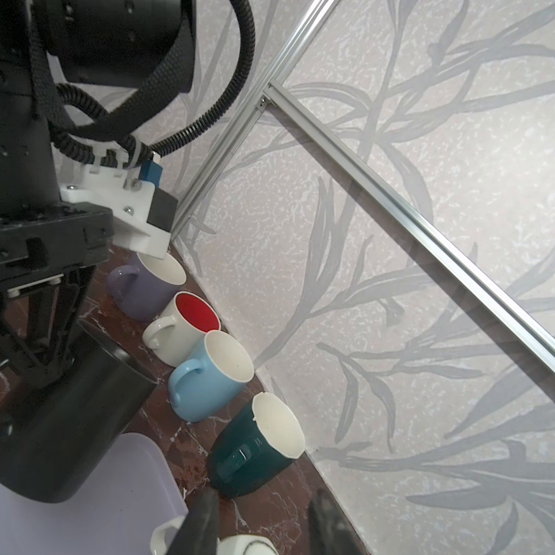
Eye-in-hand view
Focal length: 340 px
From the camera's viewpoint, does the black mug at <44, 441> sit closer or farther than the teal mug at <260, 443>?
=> closer
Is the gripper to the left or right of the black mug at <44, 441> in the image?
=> right
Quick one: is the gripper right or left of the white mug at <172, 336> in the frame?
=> right
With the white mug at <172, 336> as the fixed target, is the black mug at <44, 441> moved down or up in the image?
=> up
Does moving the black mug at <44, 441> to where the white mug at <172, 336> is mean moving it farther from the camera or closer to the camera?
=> farther
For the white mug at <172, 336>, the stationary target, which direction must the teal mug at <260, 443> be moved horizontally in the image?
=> left
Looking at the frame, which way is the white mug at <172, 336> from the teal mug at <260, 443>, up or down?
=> up
